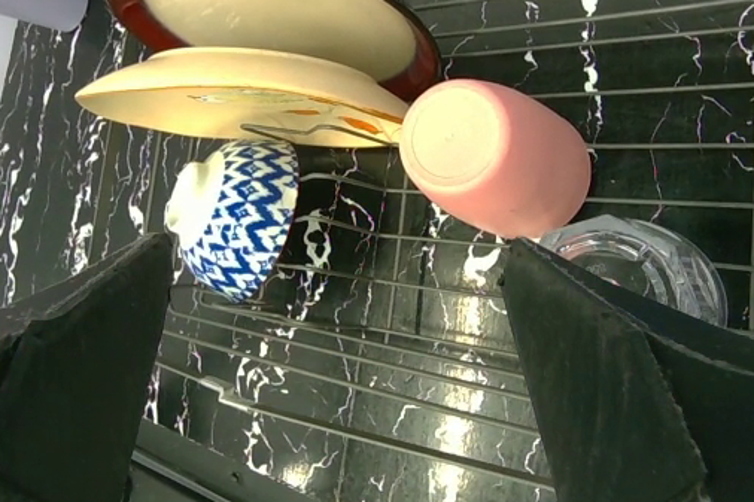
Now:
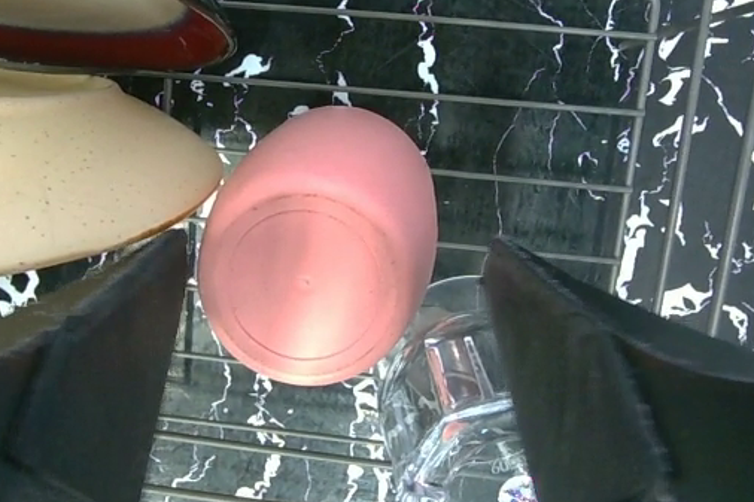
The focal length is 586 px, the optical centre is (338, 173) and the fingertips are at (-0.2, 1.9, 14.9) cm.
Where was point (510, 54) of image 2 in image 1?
[657, 66]
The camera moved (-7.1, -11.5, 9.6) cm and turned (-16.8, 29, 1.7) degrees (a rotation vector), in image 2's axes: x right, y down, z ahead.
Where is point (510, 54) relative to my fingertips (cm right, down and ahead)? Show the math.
Match in image 1: (657, 66)
Lens distortion: small
Corrected for the turn = (657, 66) rotated by (16.8, -29, -1.7) degrees = (339, -108)
Shift in x = 339 - 510 = -171 px
Pixels from centre = 339 - 338 = 1 px
Depth = (focal length * move right - pixels from centre * move ahead) / shift = (586 * (-7.1) - 1 * 9.6) / (-171) = (-4160.6 - 9.6) / (-171) = -4170.2 / (-171) = 24.4 cm
Right of the camera = (x - centre x) * depth / focal length = (510 - 338) * 24.4 / 586 = 7.2 cm
Down from the camera = (y - centre y) * depth / focal length = (54 - 173) * 24.4 / 586 = -5.0 cm
Offset = (right, down, depth) - fingertips = (7.2, -5.0, 24.4) - (-0.2, 1.9, 14.9) = (7.4, -6.9, 9.5) cm
If I closed now, would that point be between the fingertips? no
